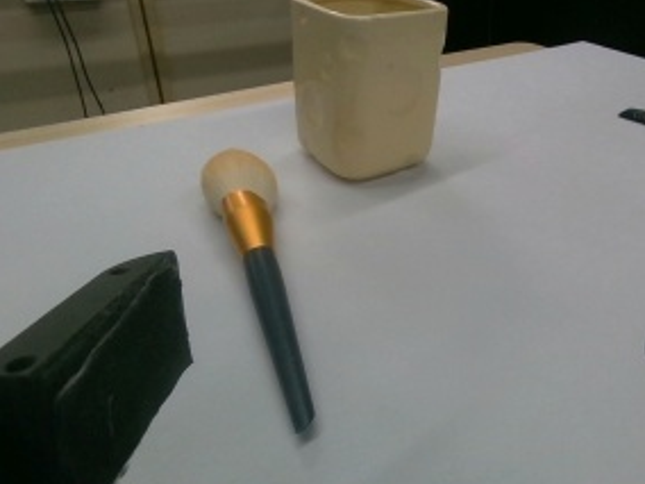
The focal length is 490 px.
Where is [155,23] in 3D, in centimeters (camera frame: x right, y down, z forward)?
(-45.3, -59.7, 138.3)

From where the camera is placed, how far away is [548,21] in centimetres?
123.8

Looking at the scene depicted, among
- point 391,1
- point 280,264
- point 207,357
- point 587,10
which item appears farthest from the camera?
point 587,10

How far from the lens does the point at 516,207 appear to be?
31.1cm

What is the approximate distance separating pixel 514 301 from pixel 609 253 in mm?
79

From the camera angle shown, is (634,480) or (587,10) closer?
(634,480)

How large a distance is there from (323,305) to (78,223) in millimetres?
164

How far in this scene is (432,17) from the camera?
290mm

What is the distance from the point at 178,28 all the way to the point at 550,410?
1483mm

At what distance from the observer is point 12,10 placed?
3.900 ft

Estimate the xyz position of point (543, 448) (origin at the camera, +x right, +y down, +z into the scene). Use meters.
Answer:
(0.082, 0.077, 0.176)

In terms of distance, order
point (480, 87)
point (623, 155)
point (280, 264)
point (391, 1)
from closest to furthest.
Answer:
point (280, 264), point (391, 1), point (623, 155), point (480, 87)

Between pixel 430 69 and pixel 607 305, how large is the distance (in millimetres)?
177

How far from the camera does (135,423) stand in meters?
0.077

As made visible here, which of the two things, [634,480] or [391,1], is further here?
[391,1]

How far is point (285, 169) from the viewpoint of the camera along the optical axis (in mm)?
357

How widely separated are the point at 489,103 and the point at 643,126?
0.461 ft

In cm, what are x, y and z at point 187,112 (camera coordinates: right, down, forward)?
(-13.3, -12.9, 50.3)

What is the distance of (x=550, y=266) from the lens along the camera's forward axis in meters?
0.262

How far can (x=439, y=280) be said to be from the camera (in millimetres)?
255

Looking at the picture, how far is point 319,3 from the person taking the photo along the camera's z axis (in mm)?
331

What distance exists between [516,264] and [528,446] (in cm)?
11.2

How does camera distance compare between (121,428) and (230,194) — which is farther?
(230,194)
